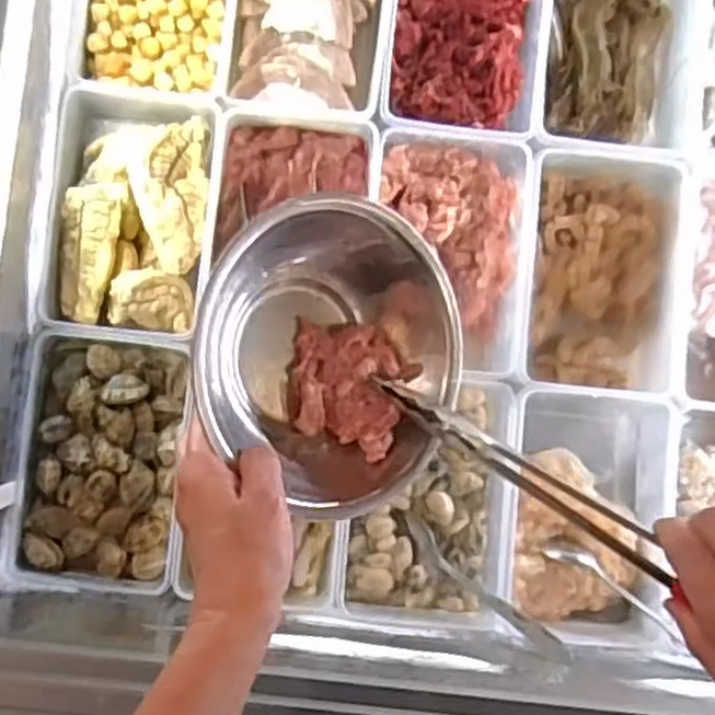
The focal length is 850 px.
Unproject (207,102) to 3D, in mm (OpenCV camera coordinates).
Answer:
(-119, -201, 653)

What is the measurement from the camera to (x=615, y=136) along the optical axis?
0.74m

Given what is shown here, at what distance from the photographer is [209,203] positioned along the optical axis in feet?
2.15

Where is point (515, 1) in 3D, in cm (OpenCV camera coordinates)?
(12.8, -29.5, 71.3)

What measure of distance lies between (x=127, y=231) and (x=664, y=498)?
1.533 ft

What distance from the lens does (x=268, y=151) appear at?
26.53 inches

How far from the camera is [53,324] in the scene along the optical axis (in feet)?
2.02

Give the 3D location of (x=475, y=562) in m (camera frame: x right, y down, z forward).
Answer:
(0.091, 0.161, 0.684)

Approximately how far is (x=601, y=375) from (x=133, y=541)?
395 millimetres

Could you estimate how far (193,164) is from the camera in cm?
64.6

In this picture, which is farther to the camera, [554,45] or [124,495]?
[554,45]

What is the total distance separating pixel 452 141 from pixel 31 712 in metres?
0.50

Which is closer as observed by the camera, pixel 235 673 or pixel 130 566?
pixel 235 673

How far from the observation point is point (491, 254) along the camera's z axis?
2.258 feet

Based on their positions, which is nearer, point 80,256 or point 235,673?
point 235,673

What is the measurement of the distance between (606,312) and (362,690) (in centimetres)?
37.4

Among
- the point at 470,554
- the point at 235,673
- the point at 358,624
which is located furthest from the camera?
the point at 470,554

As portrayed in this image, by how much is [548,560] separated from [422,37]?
430mm

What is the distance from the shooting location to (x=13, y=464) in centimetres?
59.1

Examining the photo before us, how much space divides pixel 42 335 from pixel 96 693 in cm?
26.6

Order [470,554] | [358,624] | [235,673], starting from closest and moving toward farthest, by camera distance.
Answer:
[235,673]
[358,624]
[470,554]

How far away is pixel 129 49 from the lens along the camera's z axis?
663mm

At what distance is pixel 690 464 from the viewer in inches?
27.54
